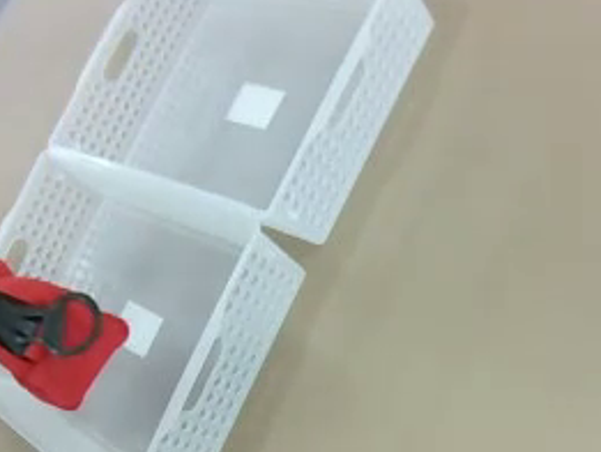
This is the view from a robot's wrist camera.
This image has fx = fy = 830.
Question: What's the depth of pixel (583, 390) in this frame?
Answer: Somewhere near 44.7 centimeters.

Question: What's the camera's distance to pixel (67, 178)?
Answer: The camera is 73.9 centimeters from pixel (67, 178).

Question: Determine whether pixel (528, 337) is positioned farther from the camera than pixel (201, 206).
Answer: No.

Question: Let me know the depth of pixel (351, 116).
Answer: I'd say 57.4 centimeters.

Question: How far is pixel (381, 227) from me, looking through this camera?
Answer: Looks like 57.4 centimeters.

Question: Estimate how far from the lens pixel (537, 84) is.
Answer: That's 54.9 centimeters.

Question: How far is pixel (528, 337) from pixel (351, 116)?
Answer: Roughly 19.6 centimeters in a straight line.

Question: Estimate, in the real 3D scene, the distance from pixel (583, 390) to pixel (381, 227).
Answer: 18.7 centimeters

